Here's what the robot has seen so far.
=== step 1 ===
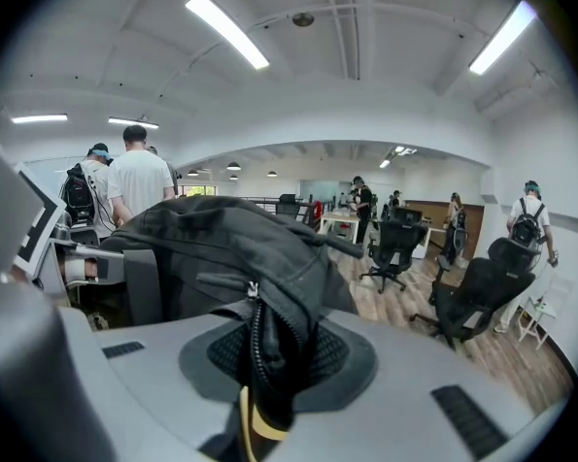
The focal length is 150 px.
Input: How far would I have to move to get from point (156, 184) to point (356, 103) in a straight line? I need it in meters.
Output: 3.29
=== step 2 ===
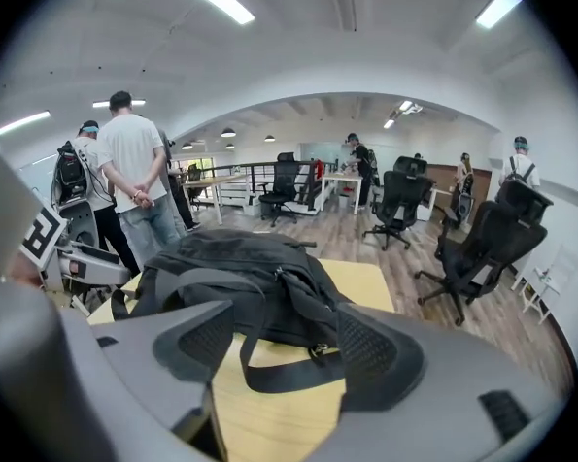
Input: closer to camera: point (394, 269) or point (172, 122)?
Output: point (394, 269)
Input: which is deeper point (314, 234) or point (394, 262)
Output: point (314, 234)
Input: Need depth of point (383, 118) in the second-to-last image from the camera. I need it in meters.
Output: 2.00
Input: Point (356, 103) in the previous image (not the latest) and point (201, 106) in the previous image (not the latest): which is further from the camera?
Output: point (201, 106) in the previous image (not the latest)
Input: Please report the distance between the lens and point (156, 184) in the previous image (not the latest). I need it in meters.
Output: 0.81
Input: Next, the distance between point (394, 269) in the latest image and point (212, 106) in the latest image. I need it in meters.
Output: 4.79
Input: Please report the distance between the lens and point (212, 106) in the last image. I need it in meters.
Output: 2.66
